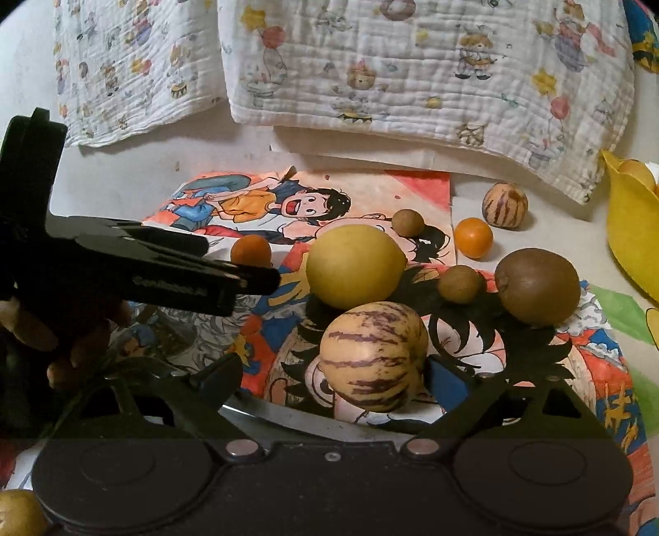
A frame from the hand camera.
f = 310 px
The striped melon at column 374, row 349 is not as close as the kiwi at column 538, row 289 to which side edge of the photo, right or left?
right

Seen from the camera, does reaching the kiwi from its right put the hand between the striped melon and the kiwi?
no

